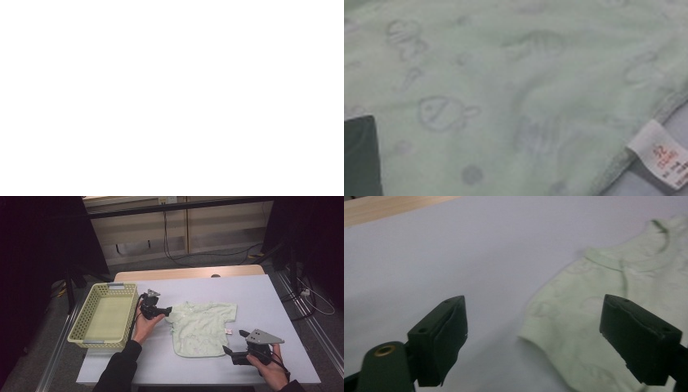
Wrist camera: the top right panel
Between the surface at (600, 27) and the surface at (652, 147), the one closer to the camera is the surface at (652, 147).
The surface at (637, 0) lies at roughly 24.9 cm from the camera.
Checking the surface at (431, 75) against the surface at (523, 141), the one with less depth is the surface at (523, 141).
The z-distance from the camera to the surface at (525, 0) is 25.1 cm.
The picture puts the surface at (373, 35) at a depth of 23.3 cm.
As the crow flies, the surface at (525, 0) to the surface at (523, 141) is 10.6 cm.
